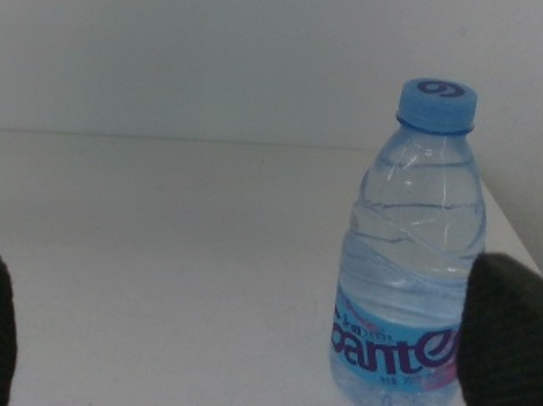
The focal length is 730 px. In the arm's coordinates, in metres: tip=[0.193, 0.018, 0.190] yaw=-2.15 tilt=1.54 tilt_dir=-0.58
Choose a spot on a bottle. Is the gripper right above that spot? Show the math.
Bottle: at (415, 237)
Where the gripper would land: below the picture
Gap right in the picture ≈ 0.095 m
Gap up in the picture ≈ 0.183 m
Picture right, in the arm's axes = (cos(yaw), sin(yaw)) = (cos(-2.15), sin(-2.15)) = (-0.547, -0.837)
Picture up, in the arm's axes = (-sin(yaw), cos(yaw)) = (0.837, -0.547)
Move = gap right × picture right + gap up × picture up = 0.095 × (-0.547, -0.837) + 0.183 × (0.837, -0.547) = (0.101, -0.180) m
Target = tip + move = (0.193, 0.018) + (0.101, -0.180) = (0.294, -0.162) m
Distance to move = √(0.101² + (-0.180)²) = 0.206 m
Lined up (within 0.02 m)? 0.206 ≥ 0.02, so no
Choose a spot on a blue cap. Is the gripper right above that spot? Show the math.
Blue cap: at (436, 103)
Where the gripper would land: below the picture
Gap right in the picture ≈ 0.095 m
Gap up in the picture ≈ 0.190 m
Picture right, in the arm's axes = (cos(yaw), sin(yaw)) = (cos(-2.15), sin(-2.15)) = (-0.547, -0.837)
Picture up, in the arm's axes = (-sin(yaw), cos(yaw)) = (0.837, -0.547)
Move = gap right × picture right + gap up × picture up = 0.095 × (-0.547, -0.837) + 0.190 × (0.837, -0.547) = (0.107, -0.183) m
Target = tip + move = (0.193, 0.018) + (0.107, -0.183) = (0.300, -0.165) m
Distance to move = √(0.107² + (-0.183)²) = 0.212 m
Lined up (within 0.02 m)? 0.212 ≥ 0.02, so no
